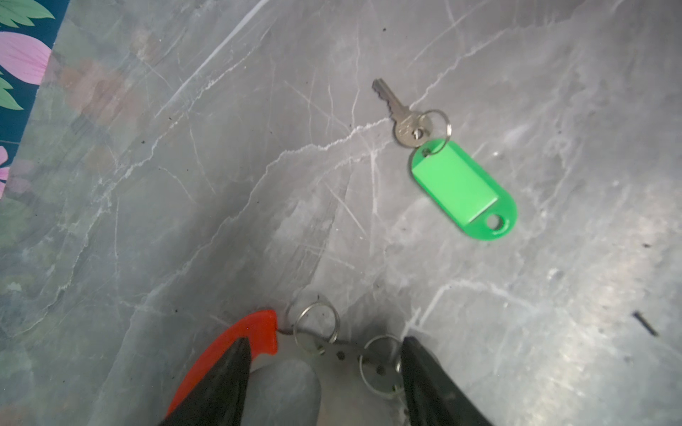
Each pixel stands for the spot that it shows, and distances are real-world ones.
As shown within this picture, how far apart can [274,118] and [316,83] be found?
0.03 metres

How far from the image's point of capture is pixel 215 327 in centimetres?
14.2

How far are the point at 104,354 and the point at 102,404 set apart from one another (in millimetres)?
31

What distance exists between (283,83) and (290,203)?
67 mm

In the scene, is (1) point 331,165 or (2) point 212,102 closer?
(1) point 331,165

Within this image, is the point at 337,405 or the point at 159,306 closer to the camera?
the point at 337,405

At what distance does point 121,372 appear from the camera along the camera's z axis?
0.543 ft

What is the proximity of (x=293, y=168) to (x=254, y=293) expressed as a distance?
70 mm

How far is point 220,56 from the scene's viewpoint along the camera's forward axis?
0.519 feet

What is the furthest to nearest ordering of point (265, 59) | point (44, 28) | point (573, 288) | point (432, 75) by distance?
point (44, 28) → point (265, 59) → point (432, 75) → point (573, 288)

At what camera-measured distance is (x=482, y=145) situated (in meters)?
0.10

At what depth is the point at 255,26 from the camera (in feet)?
0.49

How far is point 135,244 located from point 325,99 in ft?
0.53

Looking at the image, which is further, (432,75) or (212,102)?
(212,102)

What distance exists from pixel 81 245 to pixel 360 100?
0.783 feet

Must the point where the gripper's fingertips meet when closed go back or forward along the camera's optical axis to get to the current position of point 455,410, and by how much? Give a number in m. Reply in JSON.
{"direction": "back", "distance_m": 0.030}

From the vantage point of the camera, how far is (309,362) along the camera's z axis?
0.12 meters

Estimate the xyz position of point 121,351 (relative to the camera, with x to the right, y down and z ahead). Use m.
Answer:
(-0.144, 0.089, 0.167)

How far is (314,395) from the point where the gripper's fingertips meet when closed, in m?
0.04

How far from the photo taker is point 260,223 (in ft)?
0.45

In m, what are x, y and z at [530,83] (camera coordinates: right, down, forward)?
(0.085, -0.052, 0.099)

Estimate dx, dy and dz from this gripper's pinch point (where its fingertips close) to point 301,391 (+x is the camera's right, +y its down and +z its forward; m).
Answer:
(-0.012, 0.033, 0.027)

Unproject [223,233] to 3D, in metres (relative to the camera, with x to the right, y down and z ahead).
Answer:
(-0.063, 0.010, 0.146)

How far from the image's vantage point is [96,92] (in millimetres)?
202

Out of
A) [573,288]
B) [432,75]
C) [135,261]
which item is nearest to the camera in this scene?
[573,288]

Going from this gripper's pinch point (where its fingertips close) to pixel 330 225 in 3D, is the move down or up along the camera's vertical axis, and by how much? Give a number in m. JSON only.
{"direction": "up", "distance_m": 0.046}

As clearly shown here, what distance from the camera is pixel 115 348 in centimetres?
16.9
